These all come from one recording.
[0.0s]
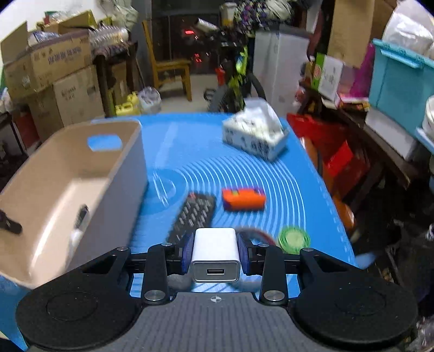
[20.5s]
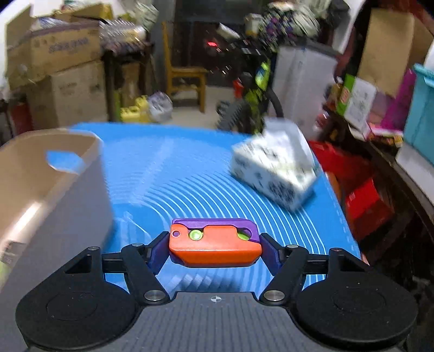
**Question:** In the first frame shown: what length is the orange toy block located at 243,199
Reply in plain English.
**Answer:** I'd say 2.7 in.

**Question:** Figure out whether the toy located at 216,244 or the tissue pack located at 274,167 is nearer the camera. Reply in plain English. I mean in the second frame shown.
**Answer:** The nearer one is the toy.

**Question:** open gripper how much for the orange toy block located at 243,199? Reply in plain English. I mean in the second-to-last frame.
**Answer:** Close to 1.6 in.

